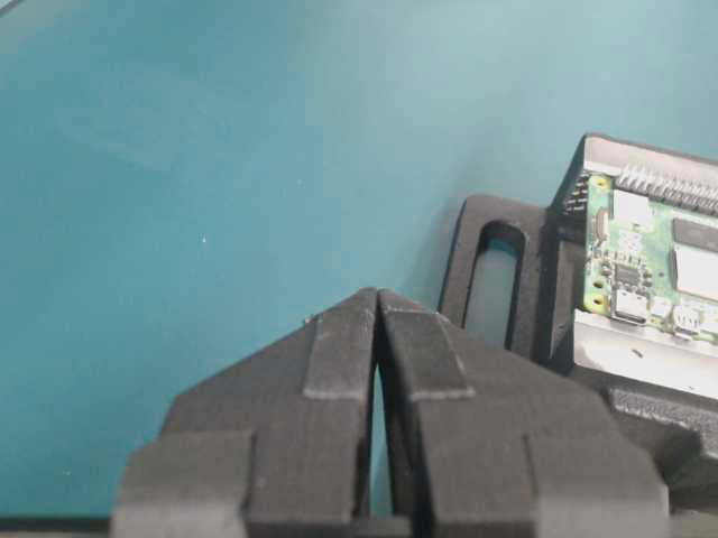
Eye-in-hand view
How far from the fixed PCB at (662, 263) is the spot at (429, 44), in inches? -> 7.4 in.
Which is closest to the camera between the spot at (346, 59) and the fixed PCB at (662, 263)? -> The fixed PCB at (662, 263).
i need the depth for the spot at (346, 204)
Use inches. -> 11.0 in.
